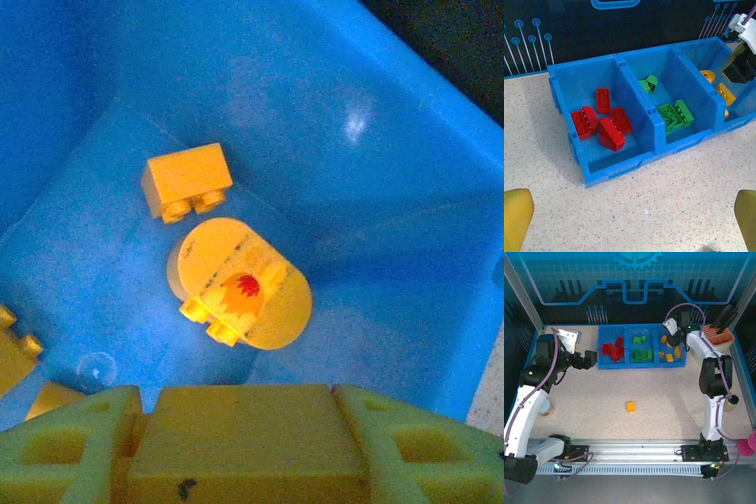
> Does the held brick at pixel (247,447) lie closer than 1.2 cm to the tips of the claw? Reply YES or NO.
NO
